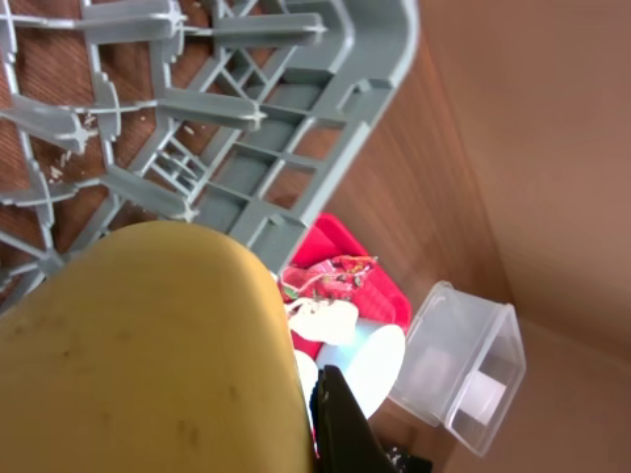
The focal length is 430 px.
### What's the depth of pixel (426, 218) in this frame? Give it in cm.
54.3 cm.

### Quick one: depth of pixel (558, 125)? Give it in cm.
44.4 cm.

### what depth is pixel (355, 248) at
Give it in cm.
41.6 cm.

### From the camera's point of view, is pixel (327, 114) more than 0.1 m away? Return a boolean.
True

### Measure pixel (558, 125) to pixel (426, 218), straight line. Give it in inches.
6.9 in.

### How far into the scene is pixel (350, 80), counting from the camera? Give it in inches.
9.9 in.

